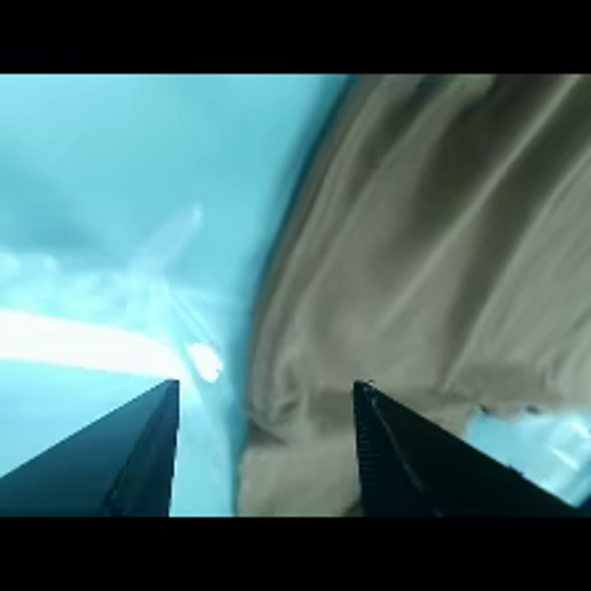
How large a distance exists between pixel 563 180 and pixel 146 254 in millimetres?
215

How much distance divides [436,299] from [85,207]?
0.600 ft

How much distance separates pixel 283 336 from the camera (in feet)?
0.808

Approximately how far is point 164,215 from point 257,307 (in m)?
0.060

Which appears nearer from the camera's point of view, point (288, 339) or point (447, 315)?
point (288, 339)

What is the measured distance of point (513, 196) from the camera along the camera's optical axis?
0.283 metres

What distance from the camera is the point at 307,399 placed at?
285 mm

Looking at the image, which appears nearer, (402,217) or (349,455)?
(402,217)

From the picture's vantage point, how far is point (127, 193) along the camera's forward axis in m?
0.170

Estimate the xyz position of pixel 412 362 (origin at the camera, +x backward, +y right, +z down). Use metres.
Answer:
(-0.323, 0.070, 0.029)

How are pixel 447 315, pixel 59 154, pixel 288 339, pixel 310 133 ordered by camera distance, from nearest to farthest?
pixel 59 154 → pixel 310 133 → pixel 288 339 → pixel 447 315

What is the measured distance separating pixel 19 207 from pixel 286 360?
0.130 m

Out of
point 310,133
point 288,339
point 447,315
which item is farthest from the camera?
point 447,315

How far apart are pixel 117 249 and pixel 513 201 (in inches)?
7.42

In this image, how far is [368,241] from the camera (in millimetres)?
241

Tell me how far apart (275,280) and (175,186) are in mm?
60

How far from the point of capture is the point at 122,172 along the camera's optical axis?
16.5cm

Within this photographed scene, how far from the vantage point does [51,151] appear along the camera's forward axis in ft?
0.495

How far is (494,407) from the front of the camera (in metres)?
0.441

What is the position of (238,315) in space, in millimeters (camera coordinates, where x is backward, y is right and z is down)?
(-225, -13, 3)

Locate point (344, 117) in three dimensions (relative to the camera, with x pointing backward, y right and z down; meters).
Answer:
(-0.199, 0.022, -0.059)

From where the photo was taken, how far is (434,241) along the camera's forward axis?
0.870 ft
